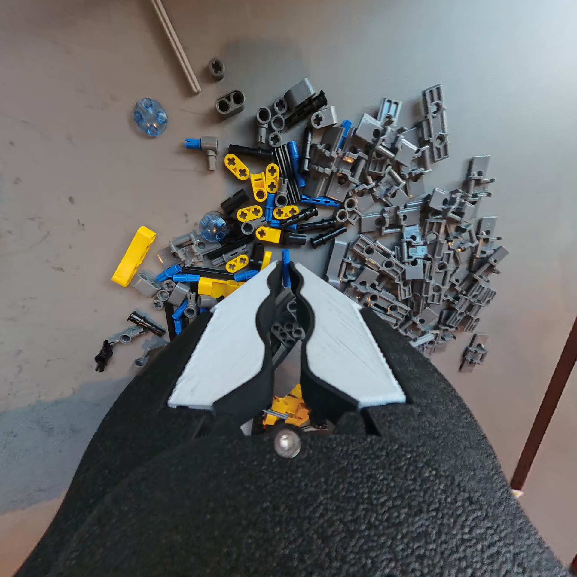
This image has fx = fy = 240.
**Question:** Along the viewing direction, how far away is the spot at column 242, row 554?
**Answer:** 1.5 in.

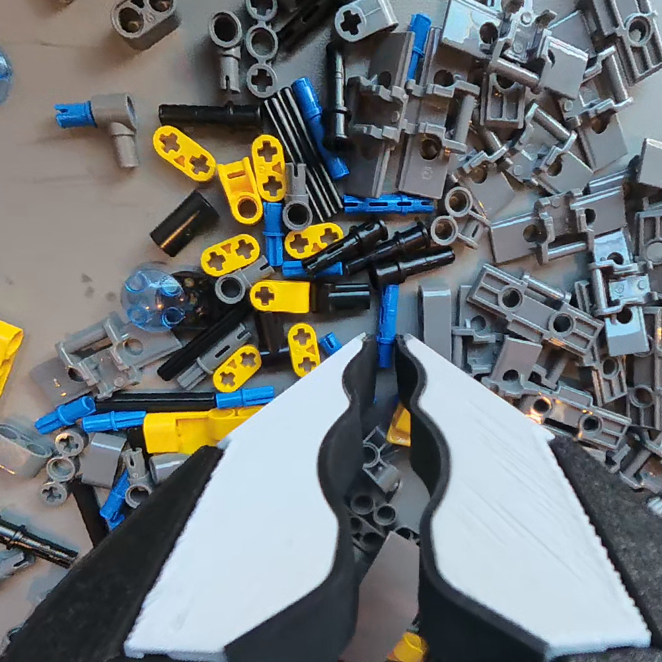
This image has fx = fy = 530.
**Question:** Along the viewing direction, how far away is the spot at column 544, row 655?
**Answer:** 2.2 in.

